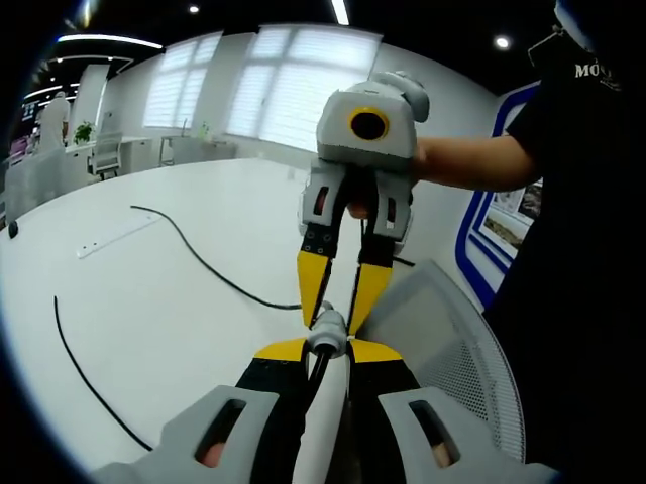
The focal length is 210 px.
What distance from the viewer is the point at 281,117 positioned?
228.7cm

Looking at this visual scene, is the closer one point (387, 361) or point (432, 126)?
point (387, 361)

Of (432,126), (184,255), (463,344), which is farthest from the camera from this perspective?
(432,126)

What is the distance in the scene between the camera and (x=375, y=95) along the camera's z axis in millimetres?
115

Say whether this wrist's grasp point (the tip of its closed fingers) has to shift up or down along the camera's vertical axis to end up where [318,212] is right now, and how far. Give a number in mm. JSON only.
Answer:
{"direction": "up", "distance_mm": 83}

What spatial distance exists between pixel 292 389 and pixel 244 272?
0.39 meters

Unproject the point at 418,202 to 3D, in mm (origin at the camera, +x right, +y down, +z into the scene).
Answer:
(1008, -467, 2162)

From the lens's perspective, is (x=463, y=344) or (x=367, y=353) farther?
(x=463, y=344)

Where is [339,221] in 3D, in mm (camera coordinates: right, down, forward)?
(10, -18, 165)

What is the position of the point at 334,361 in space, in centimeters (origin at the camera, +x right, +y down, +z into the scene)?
(1.2, 17.7, 29.0)

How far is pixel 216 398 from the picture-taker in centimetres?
4.8

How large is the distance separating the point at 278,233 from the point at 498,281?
156.8 centimetres

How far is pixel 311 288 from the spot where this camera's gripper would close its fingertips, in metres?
0.04

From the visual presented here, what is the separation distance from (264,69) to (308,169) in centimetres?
163.4

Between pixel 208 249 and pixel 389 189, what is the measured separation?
1.402 feet

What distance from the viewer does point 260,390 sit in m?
0.06

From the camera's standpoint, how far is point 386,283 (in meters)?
0.14

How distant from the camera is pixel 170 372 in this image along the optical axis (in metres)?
0.18

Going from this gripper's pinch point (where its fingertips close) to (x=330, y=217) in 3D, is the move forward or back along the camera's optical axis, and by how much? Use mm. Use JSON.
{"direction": "forward", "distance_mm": 43}

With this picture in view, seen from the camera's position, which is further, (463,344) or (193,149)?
(193,149)

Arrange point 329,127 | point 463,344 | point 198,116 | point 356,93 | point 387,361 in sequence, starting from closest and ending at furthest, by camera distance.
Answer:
point 387,361, point 356,93, point 329,127, point 463,344, point 198,116

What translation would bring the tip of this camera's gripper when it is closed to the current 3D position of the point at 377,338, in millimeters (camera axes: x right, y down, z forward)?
(84, 105, 224)

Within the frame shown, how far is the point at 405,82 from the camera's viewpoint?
12.6 cm

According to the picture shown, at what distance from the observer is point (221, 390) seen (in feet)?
0.18

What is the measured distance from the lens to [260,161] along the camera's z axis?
187.7cm

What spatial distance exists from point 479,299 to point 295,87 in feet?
9.81

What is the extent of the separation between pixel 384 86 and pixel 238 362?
34.3 cm
